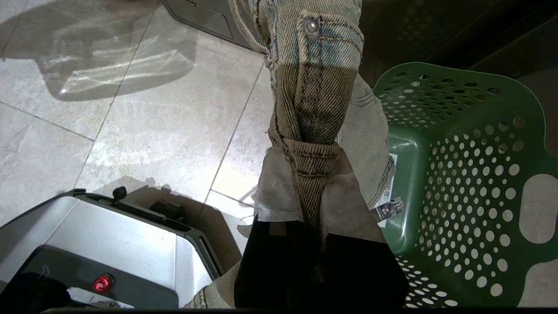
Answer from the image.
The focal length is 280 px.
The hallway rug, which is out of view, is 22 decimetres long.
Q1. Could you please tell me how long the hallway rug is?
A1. 22 decimetres

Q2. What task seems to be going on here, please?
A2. A gripper seems to be handling a piece of denim clothing next to a green basket.

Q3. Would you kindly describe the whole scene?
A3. A dark gripper at the bottom of the view is holding a piece of faded denim clothing above a pale tiled floor. A green perforated plastic basket is on the right, and a grey and black device with a red button is at the lower left. Light and shadows fall across the tiles.

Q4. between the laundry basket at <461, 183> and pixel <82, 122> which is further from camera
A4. pixel <82, 122>

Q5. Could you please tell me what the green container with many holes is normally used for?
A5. Holding or carrying laundry

